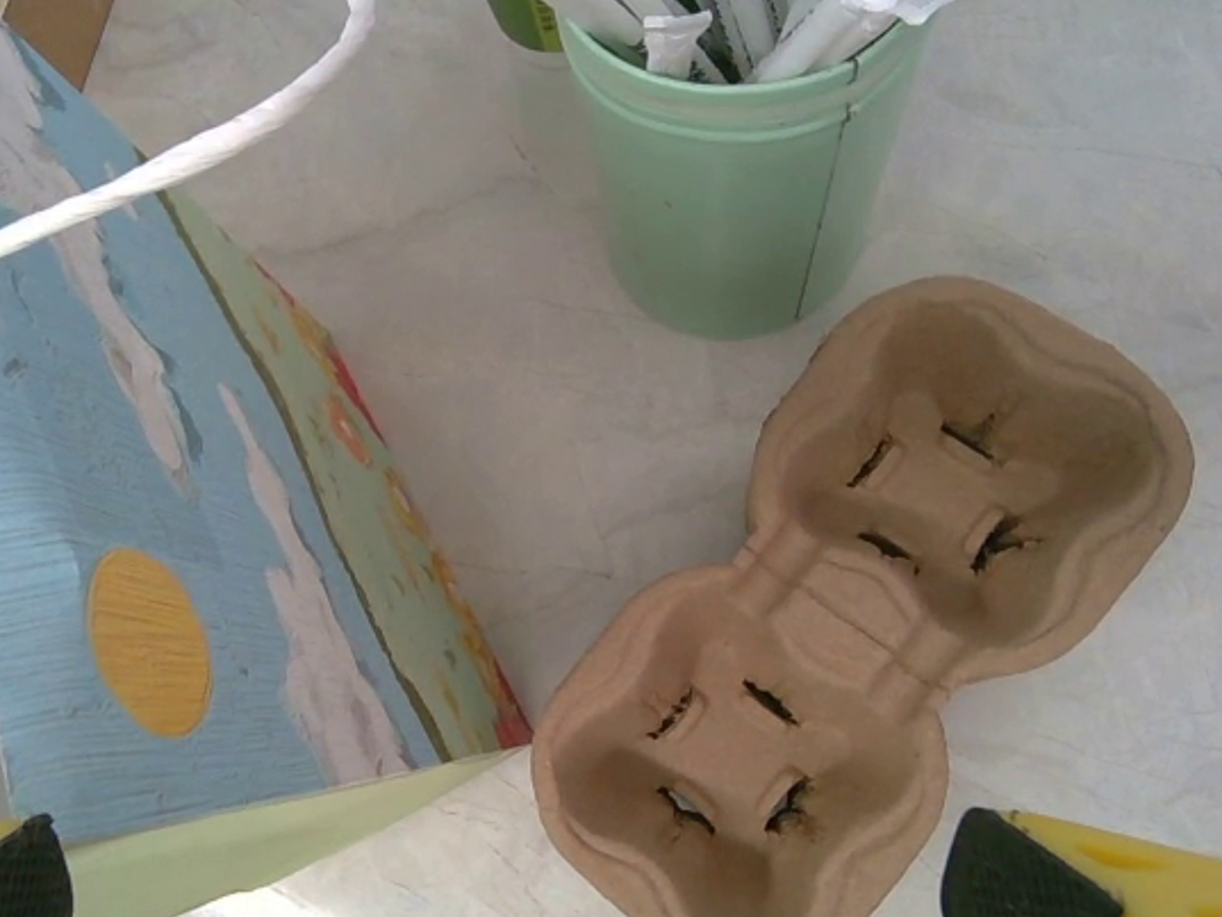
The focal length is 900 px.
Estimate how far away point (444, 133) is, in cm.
42.3
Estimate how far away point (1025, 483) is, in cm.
28.7
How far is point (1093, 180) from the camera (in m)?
0.35
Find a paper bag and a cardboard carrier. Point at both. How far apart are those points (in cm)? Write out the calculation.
Paper bag: pixel (117, 501), depth ≈ 14.3 cm
Cardboard carrier: pixel (865, 638), depth ≈ 25.3 cm
Gap across the image ≈ 17.0 cm
Depth gap = 25.3 − 14.3 = 11.0 cm
Straight-line distance = √(gap across the image² + depth gap²) = √(17.0² + 11.0²) = 20.2 cm
